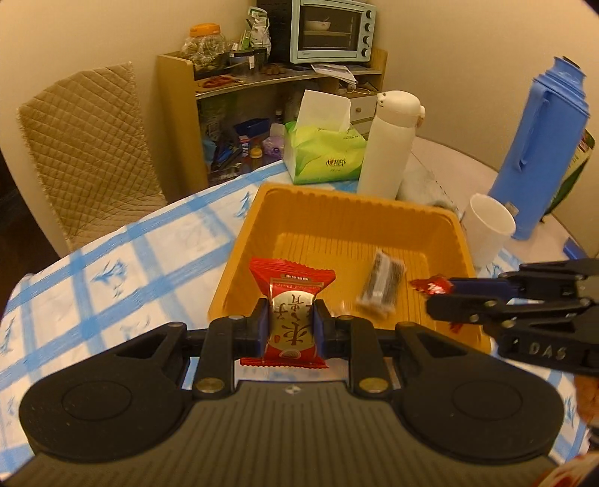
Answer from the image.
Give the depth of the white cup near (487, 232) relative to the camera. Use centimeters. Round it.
roughly 31 centimeters
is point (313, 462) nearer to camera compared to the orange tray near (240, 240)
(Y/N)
Y
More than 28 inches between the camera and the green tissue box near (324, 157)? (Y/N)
N
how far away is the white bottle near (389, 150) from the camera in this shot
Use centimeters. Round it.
roughly 37 centimeters
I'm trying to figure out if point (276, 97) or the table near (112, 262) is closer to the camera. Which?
the table near (112, 262)
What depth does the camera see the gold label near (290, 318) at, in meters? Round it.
roughly 0.14 meters
